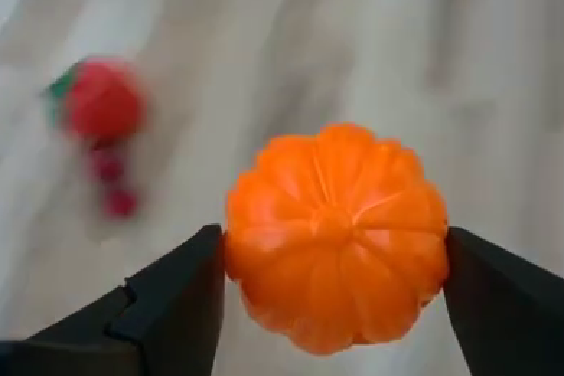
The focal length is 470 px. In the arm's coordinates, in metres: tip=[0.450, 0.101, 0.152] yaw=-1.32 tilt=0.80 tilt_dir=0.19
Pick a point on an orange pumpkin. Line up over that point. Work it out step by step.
Orange pumpkin: at (335, 257)
Where the gripper would land: (332, 247)
Gap right in the image ≈ -0.002 m
Gap up in the image ≈ -0.008 m
Image right, in the arm's axes = (cos(yaw), sin(yaw)) = (cos(-1.32), sin(-1.32)) = (0.248, -0.969)
Image up, in the arm's axes = (-sin(yaw), cos(yaw)) = (0.969, 0.248)
Move = gap right × image right + gap up × image up = -0.002 × (0.248, -0.969) + (-0.008) × (0.969, 0.248) = (-0.008, 0.000) m
Target = tip + move = (0.450, 0.101) + (-0.008, 0.000) = (0.442, 0.101) m
Distance to move = √((-0.008)² + 0.000²) = 0.008 m
Lined up before moving (within 0.02 m)? 0.008 < 0.02, so yes
